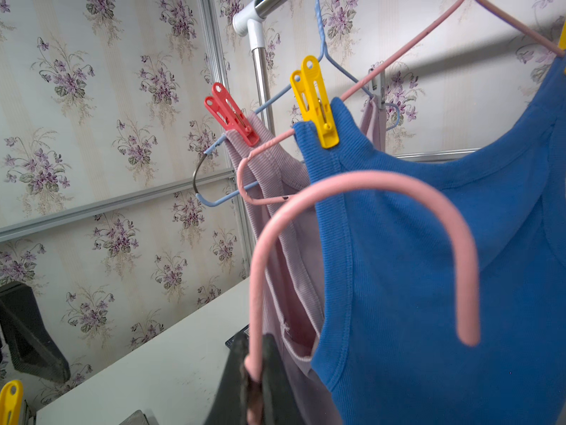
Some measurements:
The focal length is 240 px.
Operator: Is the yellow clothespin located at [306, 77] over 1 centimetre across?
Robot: Yes
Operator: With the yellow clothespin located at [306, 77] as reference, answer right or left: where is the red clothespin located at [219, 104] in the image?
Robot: Left
